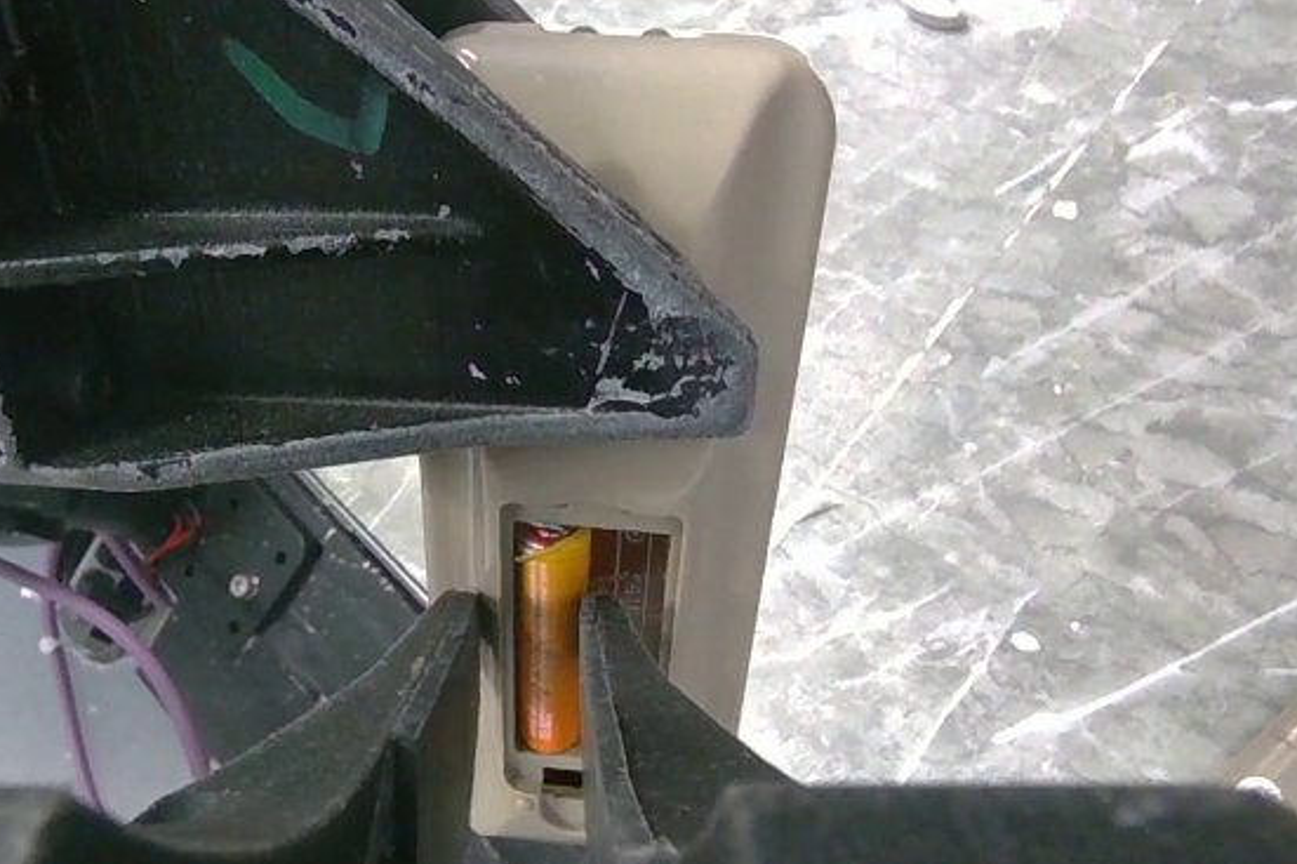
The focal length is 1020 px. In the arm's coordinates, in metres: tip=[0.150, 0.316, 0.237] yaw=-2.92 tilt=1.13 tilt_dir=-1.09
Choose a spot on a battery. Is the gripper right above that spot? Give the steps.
Battery: pixel (556, 549)
Where the gripper would land: (525, 608)
Offset right in the picture ≈ 0.010 m
Offset up in the picture ≈ 0.007 m
Picture right, in the arm's axes = (cos(yaw), sin(yaw)) = (cos(-2.92), sin(-2.92)) = (-0.976, -0.220)
Picture up, in the arm's axes = (-sin(yaw), cos(yaw)) = (0.220, -0.976)
Move = offset right * picture right + offset up * picture up = 0.010 * (-0.976, -0.220) + 0.007 * (0.220, -0.976) = (-0.008, -0.009) m
New position = tip + move = (0.150, 0.316) + (-0.008, -0.009) = (0.142, 0.307) m
Distance to move = sqrt((-0.008)^2 + (-0.009)^2) = 0.012 m
Lined up (within 0.02 m)? 0.012 < 0.02, so yes
